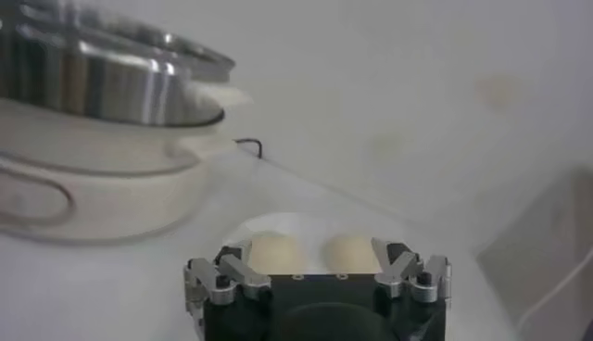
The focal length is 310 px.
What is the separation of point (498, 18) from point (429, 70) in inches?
5.31

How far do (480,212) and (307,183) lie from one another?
36.4 centimetres

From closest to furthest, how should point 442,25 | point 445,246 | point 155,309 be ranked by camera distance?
point 155,309 < point 442,25 < point 445,246

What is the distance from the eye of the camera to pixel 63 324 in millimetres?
258

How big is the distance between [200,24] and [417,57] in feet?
1.606

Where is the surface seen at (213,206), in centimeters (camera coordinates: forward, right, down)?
(49.9, -14.0, 5.2)

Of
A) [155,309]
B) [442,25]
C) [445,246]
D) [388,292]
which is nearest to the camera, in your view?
[388,292]

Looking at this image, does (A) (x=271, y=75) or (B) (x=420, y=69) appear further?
(A) (x=271, y=75)

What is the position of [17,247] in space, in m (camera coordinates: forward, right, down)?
(0.297, -0.276, 0.072)

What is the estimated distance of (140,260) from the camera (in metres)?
0.346

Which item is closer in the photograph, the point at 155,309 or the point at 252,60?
the point at 155,309

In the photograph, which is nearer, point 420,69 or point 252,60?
point 420,69

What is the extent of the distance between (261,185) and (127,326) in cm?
38.4

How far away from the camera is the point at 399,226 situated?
664mm

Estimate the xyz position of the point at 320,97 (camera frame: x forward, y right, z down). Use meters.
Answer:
(0.661, 0.043, -0.164)

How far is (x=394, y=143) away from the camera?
0.633m

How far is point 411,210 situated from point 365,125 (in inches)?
8.11

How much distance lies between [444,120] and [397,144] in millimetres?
98

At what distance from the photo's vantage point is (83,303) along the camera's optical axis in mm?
279

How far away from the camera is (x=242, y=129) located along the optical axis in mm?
737

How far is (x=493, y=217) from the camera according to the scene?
1.993ft

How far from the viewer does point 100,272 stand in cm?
31.2

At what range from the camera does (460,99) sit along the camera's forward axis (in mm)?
579
